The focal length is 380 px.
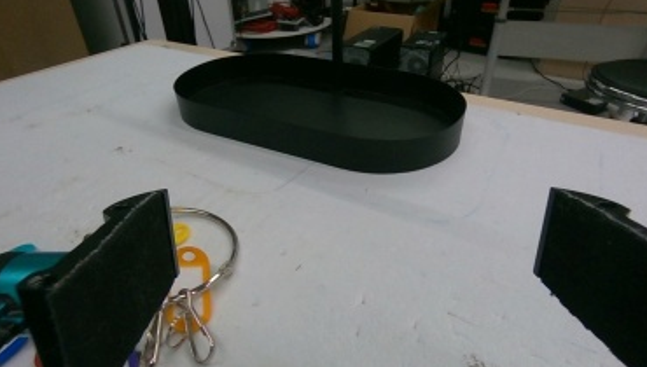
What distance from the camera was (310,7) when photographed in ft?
9.790

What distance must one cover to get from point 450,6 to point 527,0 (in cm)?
48.6

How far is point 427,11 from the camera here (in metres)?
2.505

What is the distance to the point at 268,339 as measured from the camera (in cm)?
18.1

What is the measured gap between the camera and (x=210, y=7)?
2.190 m

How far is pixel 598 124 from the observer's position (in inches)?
14.22

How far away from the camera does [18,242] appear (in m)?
0.239

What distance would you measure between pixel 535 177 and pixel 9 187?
0.408 metres

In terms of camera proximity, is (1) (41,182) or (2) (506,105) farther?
(2) (506,105)

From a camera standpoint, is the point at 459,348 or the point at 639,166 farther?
the point at 639,166

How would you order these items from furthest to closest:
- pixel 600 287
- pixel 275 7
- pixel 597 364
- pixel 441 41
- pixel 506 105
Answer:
pixel 275 7, pixel 441 41, pixel 506 105, pixel 597 364, pixel 600 287

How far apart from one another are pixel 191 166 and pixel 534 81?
2.339 m

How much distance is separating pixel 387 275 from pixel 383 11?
2.825 metres

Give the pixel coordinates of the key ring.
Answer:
[203, 242]

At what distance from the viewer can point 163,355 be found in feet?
0.571

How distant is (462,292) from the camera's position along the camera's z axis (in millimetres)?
204

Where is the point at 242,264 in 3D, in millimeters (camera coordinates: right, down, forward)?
(-48, 48, 222)

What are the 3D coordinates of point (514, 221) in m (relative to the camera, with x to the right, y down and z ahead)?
(0.125, 0.025, 0.250)
